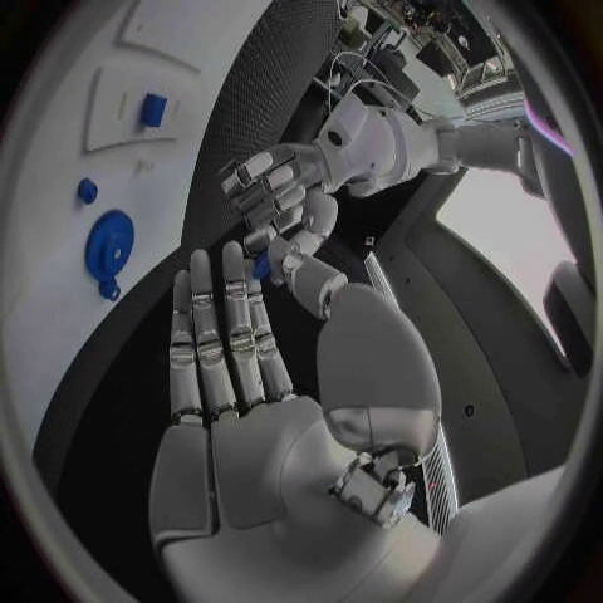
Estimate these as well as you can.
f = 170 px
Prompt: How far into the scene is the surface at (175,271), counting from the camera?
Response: about 30 centimetres

